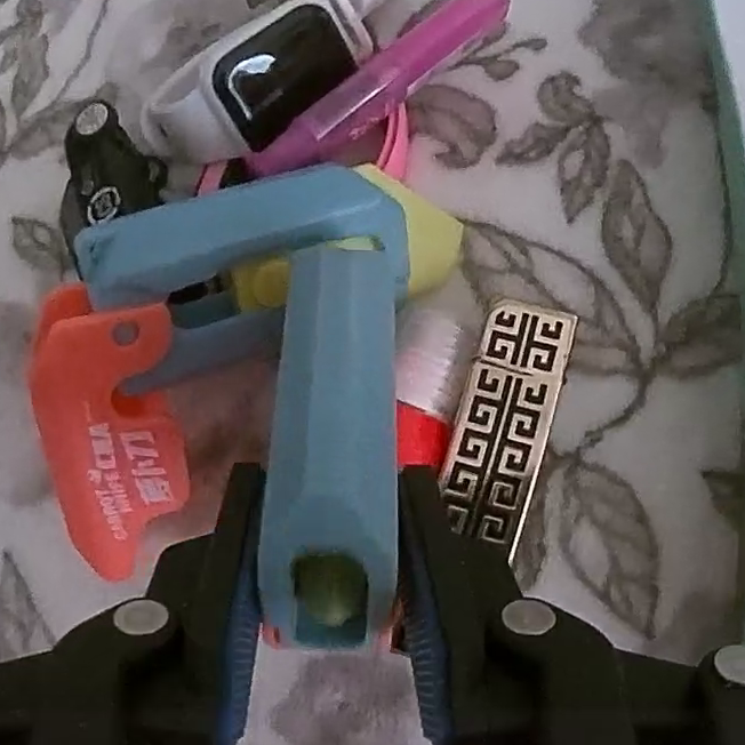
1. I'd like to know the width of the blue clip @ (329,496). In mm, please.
Approximately 18mm.
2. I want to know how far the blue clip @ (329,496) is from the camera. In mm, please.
Approximately 90mm.
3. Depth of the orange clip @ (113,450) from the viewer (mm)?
Approximately 141mm.
